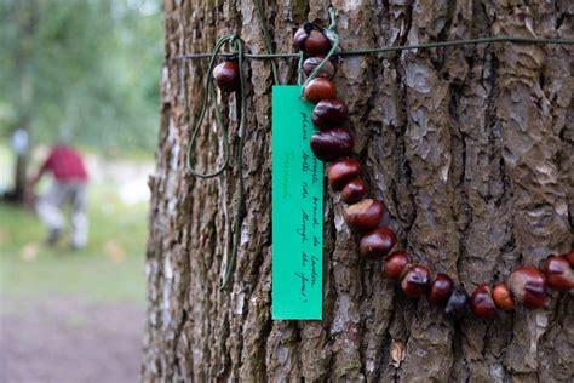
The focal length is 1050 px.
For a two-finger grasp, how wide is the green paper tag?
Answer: Just about 4.2 cm.
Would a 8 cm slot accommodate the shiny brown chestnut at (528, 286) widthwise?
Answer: yep
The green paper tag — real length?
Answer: It's 19.8 cm long.
